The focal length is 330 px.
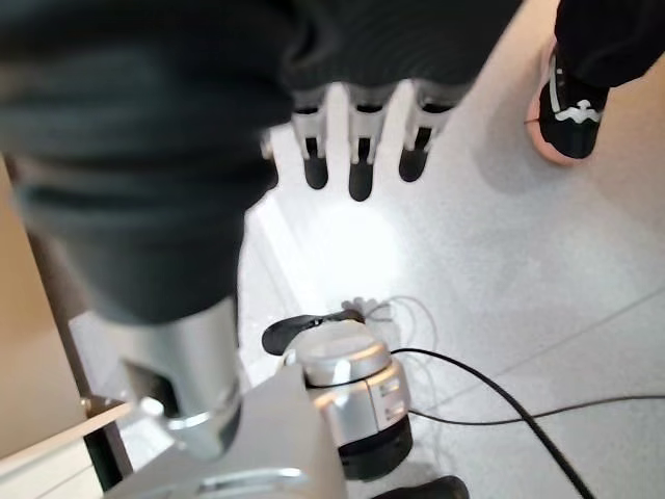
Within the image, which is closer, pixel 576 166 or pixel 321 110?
pixel 321 110

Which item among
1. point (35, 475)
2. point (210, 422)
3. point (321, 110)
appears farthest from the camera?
point (35, 475)

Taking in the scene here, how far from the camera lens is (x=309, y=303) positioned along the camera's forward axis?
0.636m

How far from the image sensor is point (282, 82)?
0.060 m

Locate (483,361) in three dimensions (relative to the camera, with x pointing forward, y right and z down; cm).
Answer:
(59.0, 29.9, 17.2)

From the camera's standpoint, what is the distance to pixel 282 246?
0.650 metres

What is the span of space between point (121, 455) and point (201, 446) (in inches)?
28.63

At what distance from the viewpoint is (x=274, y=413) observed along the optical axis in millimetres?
188

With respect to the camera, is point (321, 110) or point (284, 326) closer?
point (321, 110)

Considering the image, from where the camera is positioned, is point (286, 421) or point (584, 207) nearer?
point (286, 421)

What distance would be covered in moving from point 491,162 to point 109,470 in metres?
0.893

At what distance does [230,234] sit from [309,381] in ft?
0.734

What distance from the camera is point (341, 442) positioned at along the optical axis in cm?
24.5

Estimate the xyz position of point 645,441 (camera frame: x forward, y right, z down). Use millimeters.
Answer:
(543, 556, 297)

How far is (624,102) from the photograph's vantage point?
583 millimetres

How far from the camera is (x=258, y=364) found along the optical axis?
64.2 cm

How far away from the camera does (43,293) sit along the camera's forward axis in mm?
671

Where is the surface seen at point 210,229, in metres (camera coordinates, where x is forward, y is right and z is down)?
(0.063, -0.020, -0.007)

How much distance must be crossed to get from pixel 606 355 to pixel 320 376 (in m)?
0.581

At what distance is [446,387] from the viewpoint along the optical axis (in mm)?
597

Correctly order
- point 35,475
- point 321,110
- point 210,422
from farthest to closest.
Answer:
point 35,475 > point 321,110 > point 210,422

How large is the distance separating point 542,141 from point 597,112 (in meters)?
0.078

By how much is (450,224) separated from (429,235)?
0.043 m
